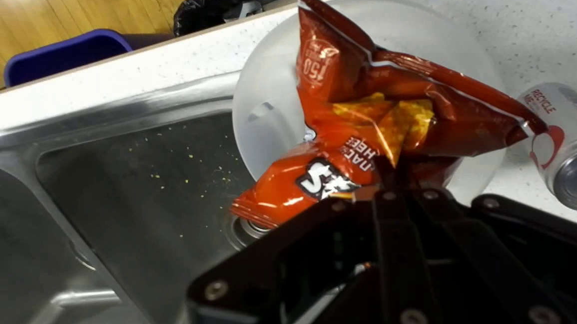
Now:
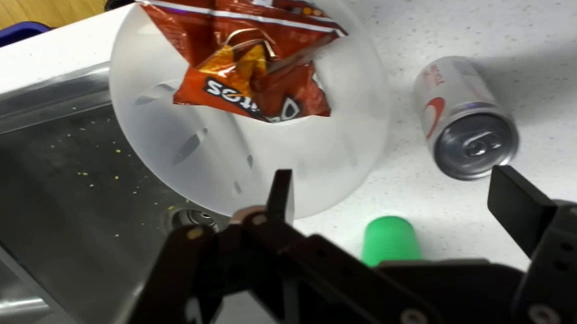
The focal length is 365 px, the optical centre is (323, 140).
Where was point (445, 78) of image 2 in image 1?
[555, 105]
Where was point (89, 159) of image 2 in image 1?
[162, 162]
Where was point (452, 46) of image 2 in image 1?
[555, 71]
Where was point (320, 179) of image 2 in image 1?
hidden
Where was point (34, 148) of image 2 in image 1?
[114, 150]
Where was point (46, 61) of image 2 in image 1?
[151, 75]
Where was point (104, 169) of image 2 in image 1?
[176, 173]
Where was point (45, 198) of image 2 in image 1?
[120, 198]
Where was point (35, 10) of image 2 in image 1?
[96, 15]
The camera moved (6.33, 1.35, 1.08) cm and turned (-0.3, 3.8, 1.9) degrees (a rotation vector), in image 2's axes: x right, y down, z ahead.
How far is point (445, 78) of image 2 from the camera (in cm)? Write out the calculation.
Same point in image 1: (555, 105)
Lens distortion: small
With the camera's turn undone = (555, 105) rotated by (0.3, -3.8, -1.9) degrees = (521, 97)
Disparity in x = 521 − 445 = 76 px
Pixels from centre = 521 − 323 = 198 px
Depth = (focal length × move right − pixels from centre × move ahead) ÷ disparity = (365 × 6.33 − 198 × 1.08) ÷ 76 = (2310.45 − 213.84) ÷ 76 = 2096.61 ÷ 76 = 27.6 cm
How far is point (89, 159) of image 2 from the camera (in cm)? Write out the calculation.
Same point in image 1: (162, 162)
Lens distortion: small
With the camera's turn undone = (162, 162) rotated by (0.3, -3.8, -1.9) degrees = (133, 167)
Disparity in x = 133 − 89 = 44 px
Pixels from centre = 133 − 323 = -190 px
Depth = (focal length × move right − pixels from centre × move ahead) ÷ disparity = (365 × 6.33 − (-190) × 1.08) ÷ 44 = (2310.45 − (-205.2)) ÷ 44 = 2515.65 ÷ 44 = 57.2 cm
